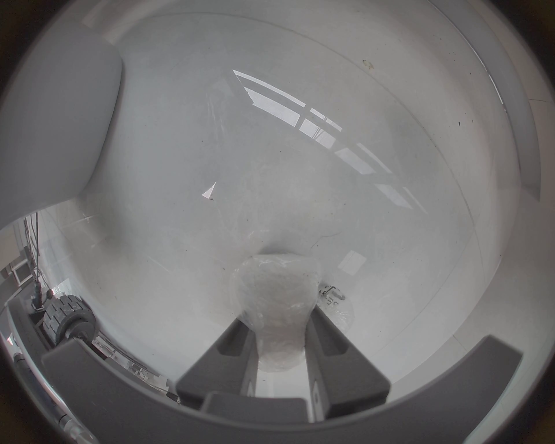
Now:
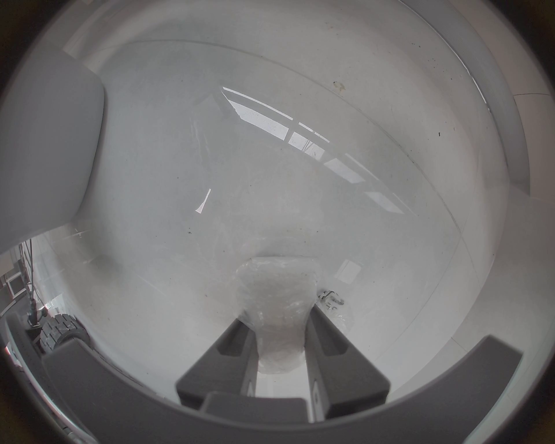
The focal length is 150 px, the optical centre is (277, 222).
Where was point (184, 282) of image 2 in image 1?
[190, 265]
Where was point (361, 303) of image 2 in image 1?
[363, 296]
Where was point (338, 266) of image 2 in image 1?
[343, 257]
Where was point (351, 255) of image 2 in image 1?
[357, 246]
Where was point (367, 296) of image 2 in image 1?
[369, 289]
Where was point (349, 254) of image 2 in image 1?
[354, 245]
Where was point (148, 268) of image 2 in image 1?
[155, 251]
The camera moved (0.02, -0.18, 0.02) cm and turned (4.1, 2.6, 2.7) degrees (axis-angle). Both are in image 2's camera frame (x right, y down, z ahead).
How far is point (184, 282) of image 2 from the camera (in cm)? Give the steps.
In image 1: (190, 265)
Lens distortion: too large to triangulate
Depth by eye ≈ 10.0 cm
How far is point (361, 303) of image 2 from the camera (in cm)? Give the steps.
In image 1: (363, 296)
Lens distortion: too large to triangulate
Depth by eye ≈ 12.0 cm
